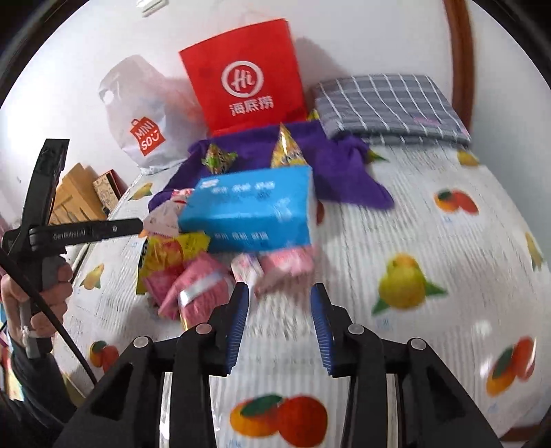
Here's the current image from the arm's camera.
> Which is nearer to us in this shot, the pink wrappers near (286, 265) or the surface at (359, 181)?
pink wrappers near (286, 265)
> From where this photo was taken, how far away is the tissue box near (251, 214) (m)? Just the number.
0.209
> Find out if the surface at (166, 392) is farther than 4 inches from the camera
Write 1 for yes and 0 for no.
1
